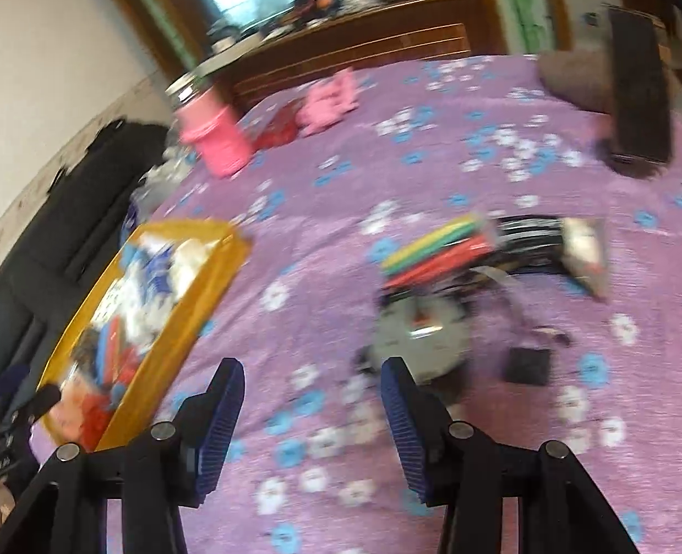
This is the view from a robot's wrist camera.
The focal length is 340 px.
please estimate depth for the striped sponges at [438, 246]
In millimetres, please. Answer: 236mm
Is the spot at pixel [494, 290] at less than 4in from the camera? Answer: No
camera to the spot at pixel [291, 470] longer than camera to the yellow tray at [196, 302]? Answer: No
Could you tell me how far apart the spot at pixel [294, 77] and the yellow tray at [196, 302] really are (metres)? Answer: 1.159m
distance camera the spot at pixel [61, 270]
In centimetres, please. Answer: 93.9cm
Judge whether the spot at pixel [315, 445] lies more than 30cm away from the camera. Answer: No
